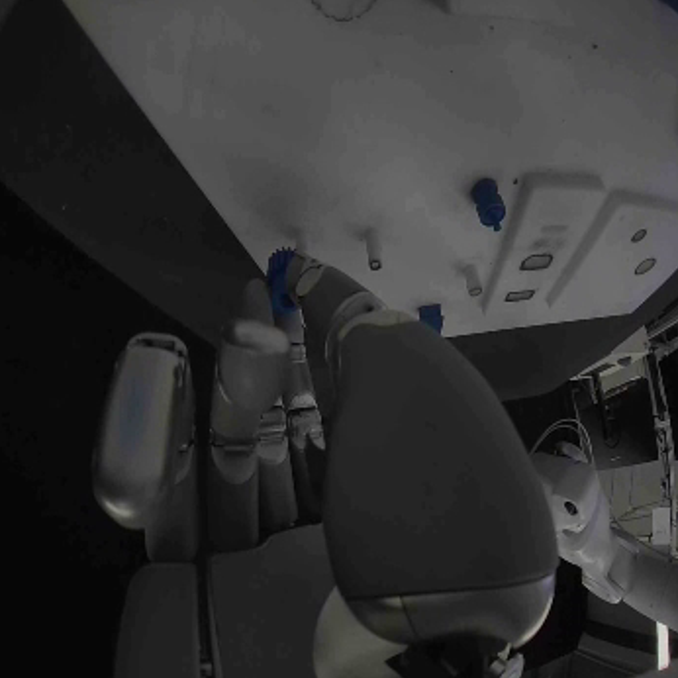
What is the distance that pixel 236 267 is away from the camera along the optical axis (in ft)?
0.56

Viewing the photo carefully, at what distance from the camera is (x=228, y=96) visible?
0.08m

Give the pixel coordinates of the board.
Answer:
[465, 77]

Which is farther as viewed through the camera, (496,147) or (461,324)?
(461,324)

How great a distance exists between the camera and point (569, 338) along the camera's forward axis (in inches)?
10.53

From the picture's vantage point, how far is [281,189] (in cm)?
12.2

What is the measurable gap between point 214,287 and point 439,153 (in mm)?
166

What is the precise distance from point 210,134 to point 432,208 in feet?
0.37

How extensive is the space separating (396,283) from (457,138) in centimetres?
10.0

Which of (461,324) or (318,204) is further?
(461,324)

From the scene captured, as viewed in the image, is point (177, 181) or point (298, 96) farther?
point (177, 181)

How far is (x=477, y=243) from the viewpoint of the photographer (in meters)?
0.15

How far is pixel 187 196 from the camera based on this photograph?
11.9 centimetres

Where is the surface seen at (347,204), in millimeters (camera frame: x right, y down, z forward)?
(5, -56, 132)

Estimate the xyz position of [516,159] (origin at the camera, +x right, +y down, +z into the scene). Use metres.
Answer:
(0.085, -0.072, 0.101)

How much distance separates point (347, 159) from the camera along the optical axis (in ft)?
0.36

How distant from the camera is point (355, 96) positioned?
87 millimetres

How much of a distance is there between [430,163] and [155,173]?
0.13 meters
